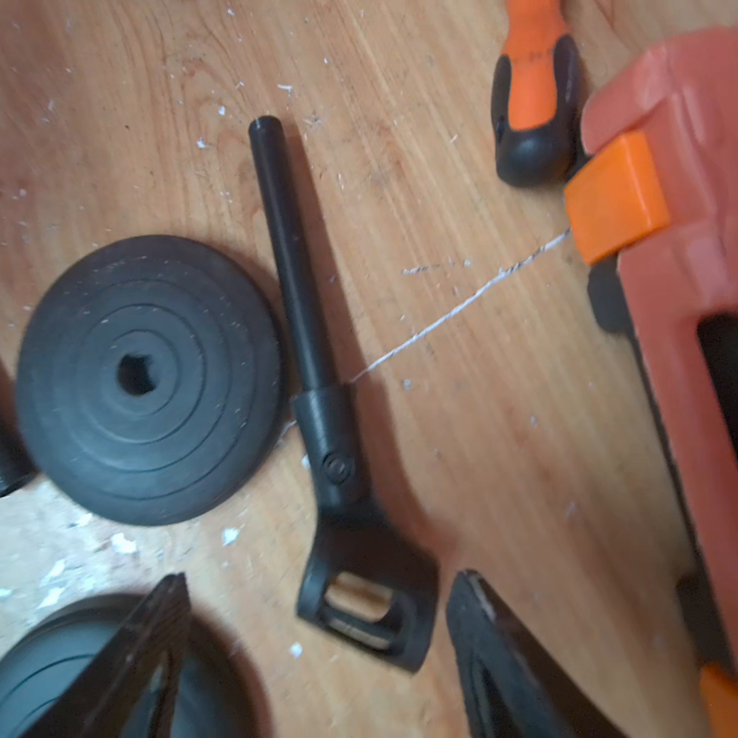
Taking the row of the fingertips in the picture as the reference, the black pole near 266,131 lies above it.
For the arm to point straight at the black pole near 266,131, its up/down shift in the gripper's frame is 9.0 cm up.
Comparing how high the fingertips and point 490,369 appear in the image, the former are lower.
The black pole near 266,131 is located 16.8 cm from the end effector's fingertips.
